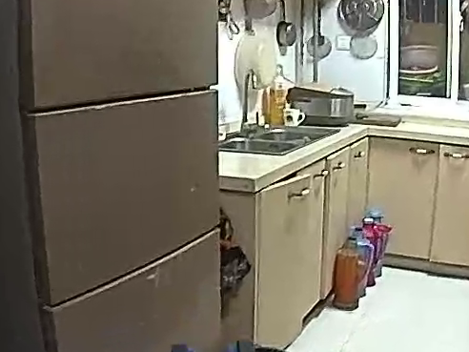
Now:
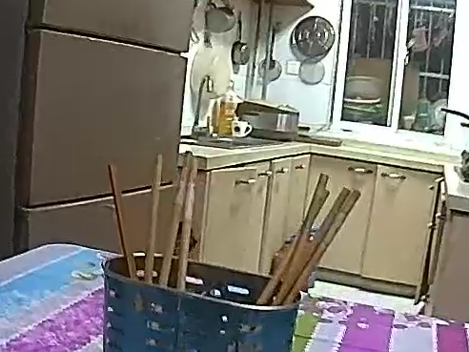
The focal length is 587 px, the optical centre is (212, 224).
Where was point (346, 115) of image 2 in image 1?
[403, 88]
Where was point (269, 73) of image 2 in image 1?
[318, 50]
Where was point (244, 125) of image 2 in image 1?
[296, 113]
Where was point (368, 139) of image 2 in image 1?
[428, 114]
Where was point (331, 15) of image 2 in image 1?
out of view
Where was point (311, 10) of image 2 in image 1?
out of view
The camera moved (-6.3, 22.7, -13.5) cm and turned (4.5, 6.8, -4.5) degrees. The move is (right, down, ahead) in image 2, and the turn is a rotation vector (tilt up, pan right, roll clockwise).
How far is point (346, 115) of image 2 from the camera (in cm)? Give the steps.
Same point in image 1: (403, 88)
Lens distortion: too large to triangulate
Depth by eye ≈ 368.3 cm
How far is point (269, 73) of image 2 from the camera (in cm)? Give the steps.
Same point in image 1: (318, 50)
Lens distortion: too large to triangulate
Depth by eye ≈ 367.3 cm
